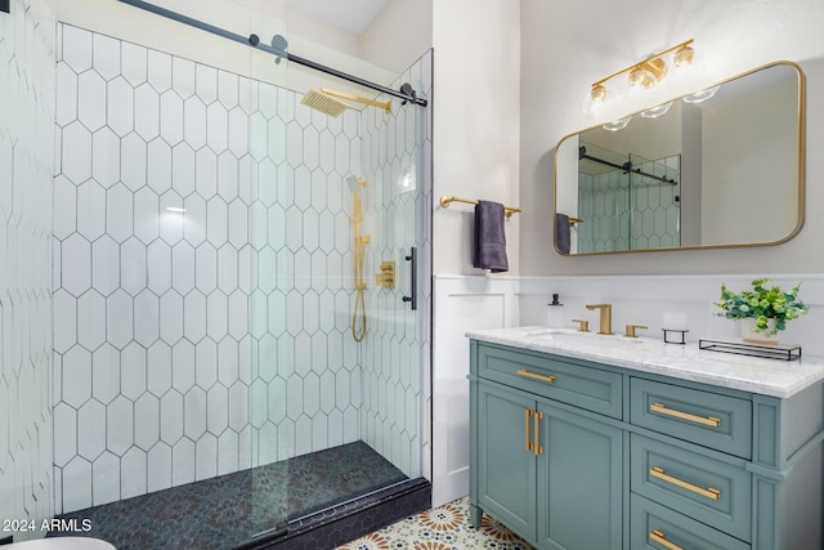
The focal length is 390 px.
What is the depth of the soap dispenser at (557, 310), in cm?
205.1
